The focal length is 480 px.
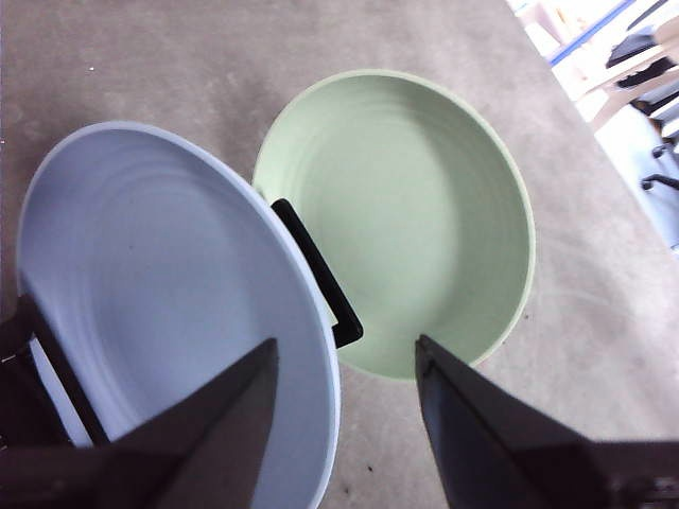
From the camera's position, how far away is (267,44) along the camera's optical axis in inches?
18.17

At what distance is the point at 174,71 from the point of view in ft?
1.305

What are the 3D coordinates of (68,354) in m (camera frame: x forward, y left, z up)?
(0.250, 0.144, -0.052)

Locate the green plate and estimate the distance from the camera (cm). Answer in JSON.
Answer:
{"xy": [414, 212], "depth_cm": 31.1}

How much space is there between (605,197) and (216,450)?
2.364 feet

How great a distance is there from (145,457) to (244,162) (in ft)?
1.157

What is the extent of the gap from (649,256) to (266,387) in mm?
727

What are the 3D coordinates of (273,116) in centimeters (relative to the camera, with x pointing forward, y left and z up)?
(43.1, 6.6, 12.5)

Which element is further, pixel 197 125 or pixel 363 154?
pixel 197 125

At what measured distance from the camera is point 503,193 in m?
0.270

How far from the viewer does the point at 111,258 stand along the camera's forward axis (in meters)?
0.247

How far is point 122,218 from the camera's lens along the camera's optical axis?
0.775 feet

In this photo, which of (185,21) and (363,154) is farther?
(185,21)

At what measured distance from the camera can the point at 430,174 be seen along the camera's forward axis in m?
0.300

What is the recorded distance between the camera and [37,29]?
1.173 ft

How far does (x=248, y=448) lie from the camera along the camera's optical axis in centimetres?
10.4

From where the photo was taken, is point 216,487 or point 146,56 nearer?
point 216,487

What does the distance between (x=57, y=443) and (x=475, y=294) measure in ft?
0.815
